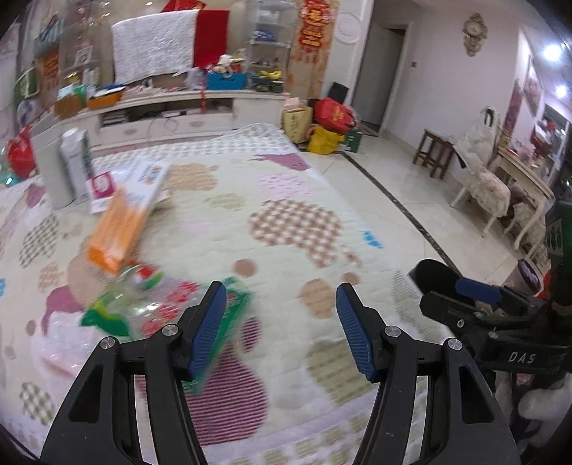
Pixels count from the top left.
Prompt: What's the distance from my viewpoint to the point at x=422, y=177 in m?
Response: ~2.03 metres

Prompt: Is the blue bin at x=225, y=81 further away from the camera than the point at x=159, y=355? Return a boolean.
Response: True

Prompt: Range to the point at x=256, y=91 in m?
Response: ~1.41 metres

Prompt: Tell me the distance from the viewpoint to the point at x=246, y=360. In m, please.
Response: ~0.17 metres

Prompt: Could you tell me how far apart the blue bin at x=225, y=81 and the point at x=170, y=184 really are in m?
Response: ~1.42 metres

